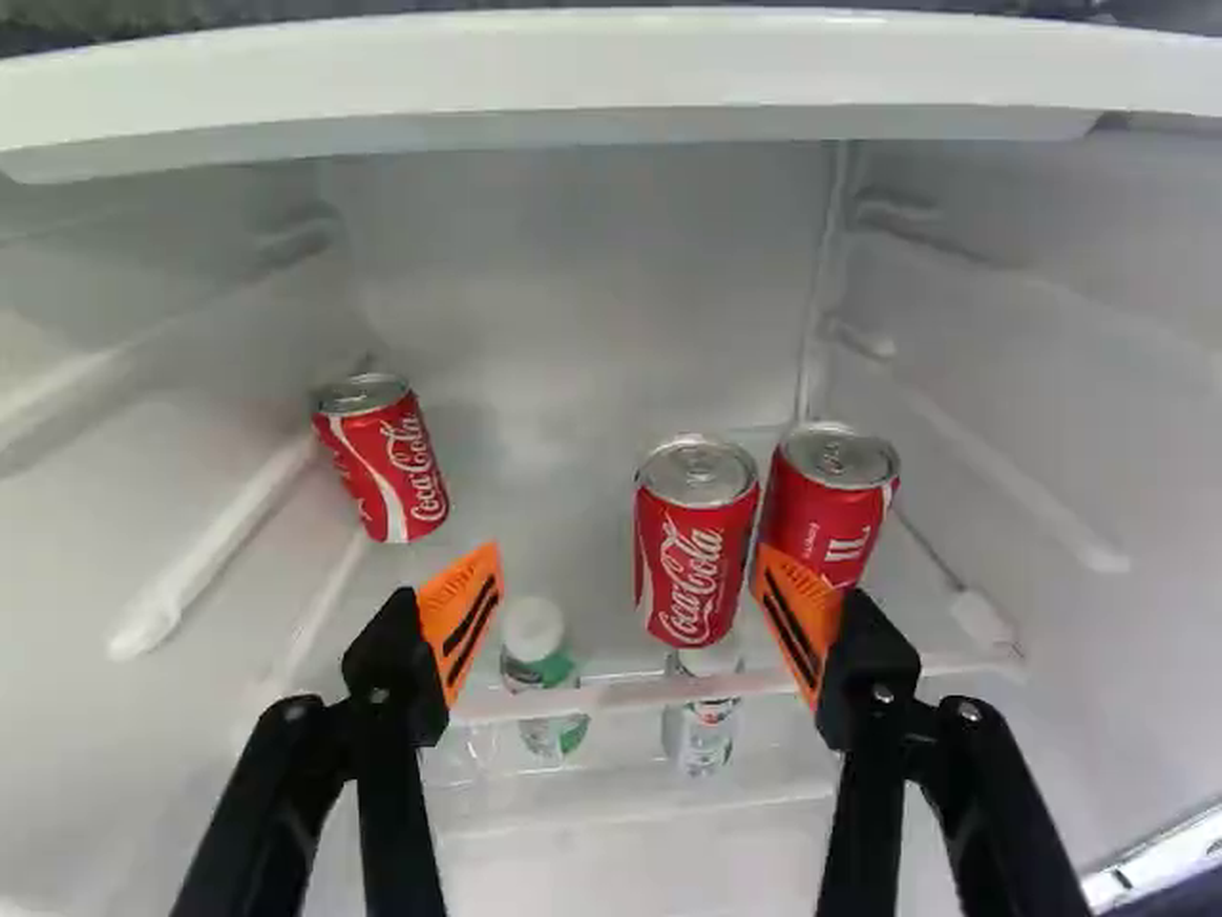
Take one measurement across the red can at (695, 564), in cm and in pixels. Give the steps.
True size: about 11.1 cm
Edges: (693, 649), (699, 439)
Size in the image = sqrt((699 - 693)^2 + (649 - 439)^2) = 210 px
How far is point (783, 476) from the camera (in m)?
0.224
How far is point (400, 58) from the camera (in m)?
0.089
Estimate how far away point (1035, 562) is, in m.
0.226
